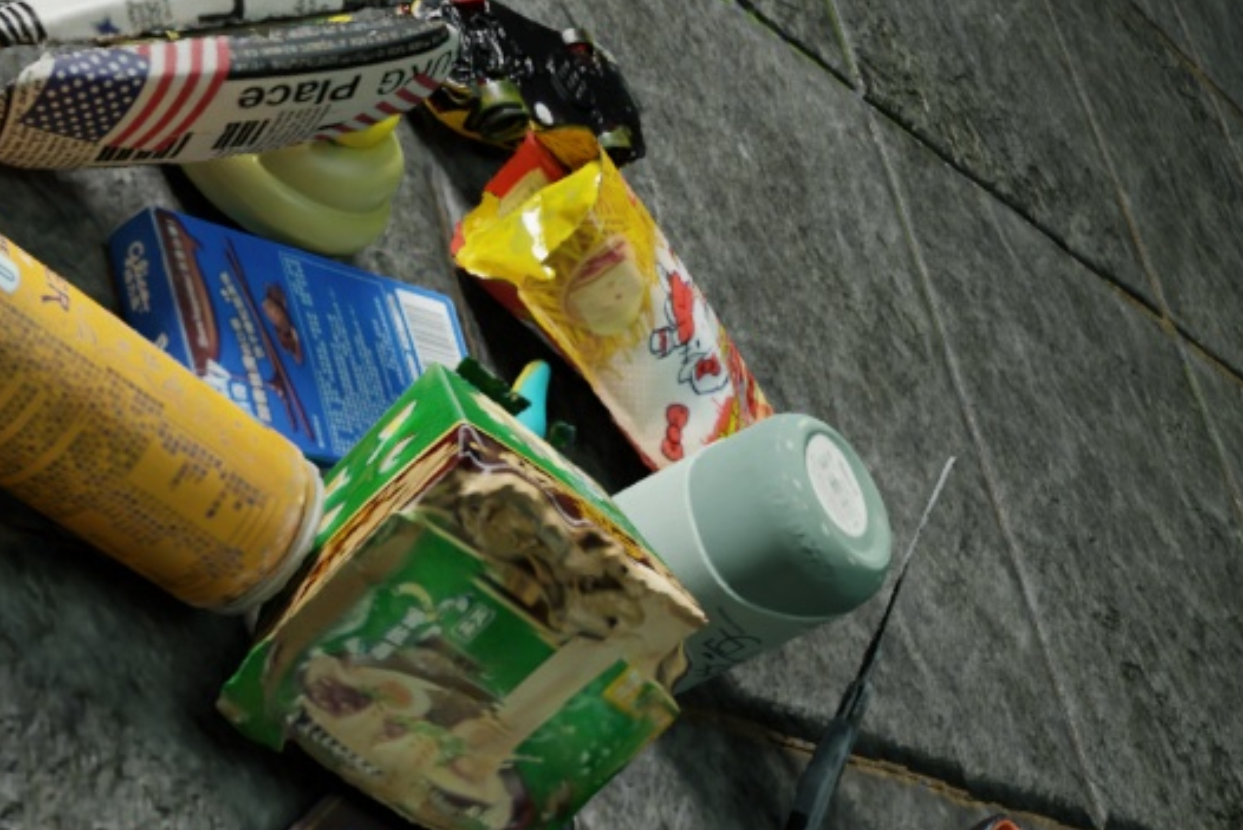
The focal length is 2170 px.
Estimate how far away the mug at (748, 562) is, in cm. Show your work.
Edge pixels: (828, 424), (679, 688)
True span ~ 12.0 cm
Span in pixels = sqrt((828 - 679)**2 + (688 - 424)**2) = 303 px
Distance from the camera = focal length * true span / span in pixels = 2170 * 12.0 / 303 = 85.9 cm
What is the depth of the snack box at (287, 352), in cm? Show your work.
Edge pixels: (108, 240), (467, 353)
True span ~ 12.9 cm
Span in pixels = sqrt((467 - 108)**2 + (353 - 240)**2) = 376 px
Distance from the camera = focal length * true span / span in pixels = 2170 * 12.9 / 376 = 74.4 cm
